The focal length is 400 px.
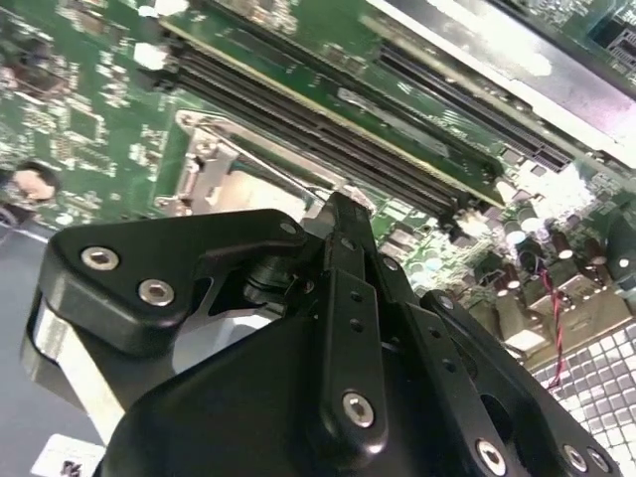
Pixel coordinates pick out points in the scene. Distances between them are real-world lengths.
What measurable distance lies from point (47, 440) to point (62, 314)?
0.157 metres

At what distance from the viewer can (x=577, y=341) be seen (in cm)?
18.9

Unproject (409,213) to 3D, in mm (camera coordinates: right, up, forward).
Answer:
(47, 11, 197)

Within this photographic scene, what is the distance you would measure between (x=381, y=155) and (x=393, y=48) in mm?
46

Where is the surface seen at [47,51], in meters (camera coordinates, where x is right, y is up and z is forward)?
(-0.115, 0.078, 0.165)

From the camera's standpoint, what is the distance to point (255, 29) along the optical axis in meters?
0.144

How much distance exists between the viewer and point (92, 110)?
0.599ft

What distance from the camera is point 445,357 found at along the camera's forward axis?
0.285ft

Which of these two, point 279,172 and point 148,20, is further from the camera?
point 279,172

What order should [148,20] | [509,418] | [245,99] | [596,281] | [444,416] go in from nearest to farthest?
[444,416] < [509,418] < [148,20] < [245,99] < [596,281]

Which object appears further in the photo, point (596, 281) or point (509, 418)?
point (596, 281)

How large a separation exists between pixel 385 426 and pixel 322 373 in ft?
0.044

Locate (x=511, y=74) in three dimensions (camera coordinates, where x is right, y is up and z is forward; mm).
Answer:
(41, 34, 81)

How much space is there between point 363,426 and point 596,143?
0.262ft

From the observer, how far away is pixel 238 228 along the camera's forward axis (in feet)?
0.336

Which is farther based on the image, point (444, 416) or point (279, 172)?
point (279, 172)

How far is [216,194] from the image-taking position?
0.196 meters

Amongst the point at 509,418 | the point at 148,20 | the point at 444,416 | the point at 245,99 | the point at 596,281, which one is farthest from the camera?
the point at 596,281

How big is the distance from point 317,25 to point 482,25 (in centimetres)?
8.4

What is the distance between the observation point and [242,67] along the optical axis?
126 millimetres

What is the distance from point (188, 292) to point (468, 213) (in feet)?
0.447

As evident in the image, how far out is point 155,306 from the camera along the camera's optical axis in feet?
0.230

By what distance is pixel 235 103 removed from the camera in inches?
6.52
